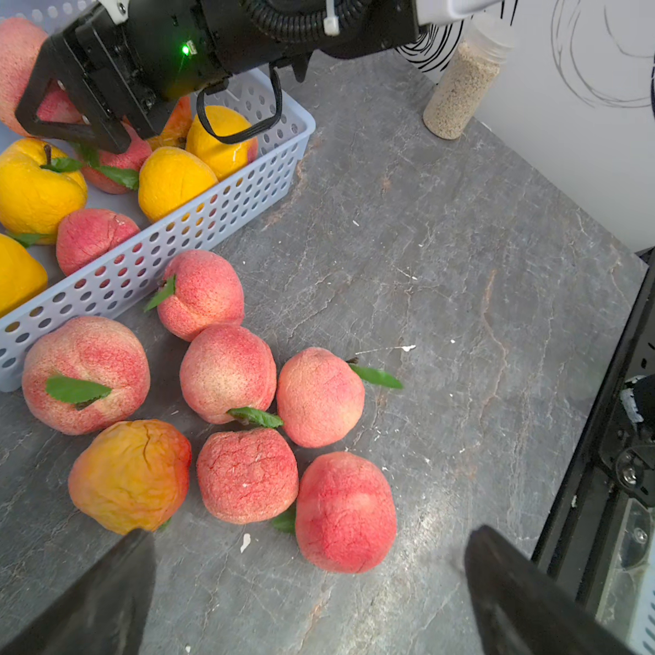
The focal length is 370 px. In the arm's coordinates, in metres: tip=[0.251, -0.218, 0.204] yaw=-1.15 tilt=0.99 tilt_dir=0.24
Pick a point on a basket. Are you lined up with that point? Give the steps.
Basket: pixel (104, 279)
Where the gripper would land, going straight down: (236, 544)
Offset right in the image ≈ -0.112 m
Offset up in the image ≈ 0.154 m
Image right, in the arm's axes = (cos(yaw), sin(yaw)) = (cos(-1.15), sin(-1.15)) = (0.408, -0.913)
Image up, in the arm's axes = (-sin(yaw), cos(yaw)) = (0.913, 0.408)
Move = offset right · image right + offset up · image up = -0.112 · (0.408, -0.913) + 0.154 · (0.913, 0.408) = (0.095, 0.165) m
New position = tip + move = (0.251, -0.218) + (0.095, 0.165) = (0.346, -0.053) m
Distance to move = √(0.095² + 0.165²) = 0.190 m
Lined up (within 0.02 m)? 0.190 ≥ 0.02, so no
